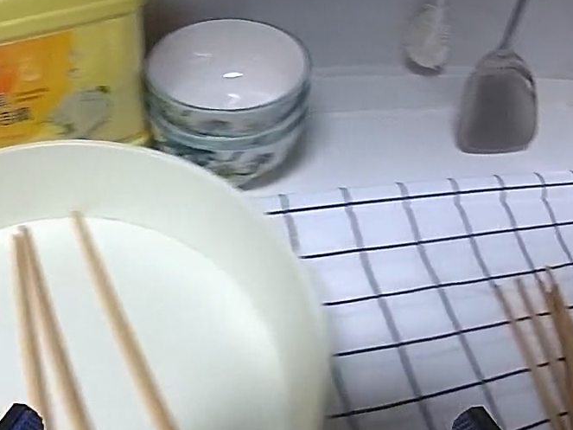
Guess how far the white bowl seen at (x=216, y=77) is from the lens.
roughly 35.5 centimeters
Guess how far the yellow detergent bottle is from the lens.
roughly 28.4 centimeters
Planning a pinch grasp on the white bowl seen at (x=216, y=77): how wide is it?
roughly 11.1 centimeters
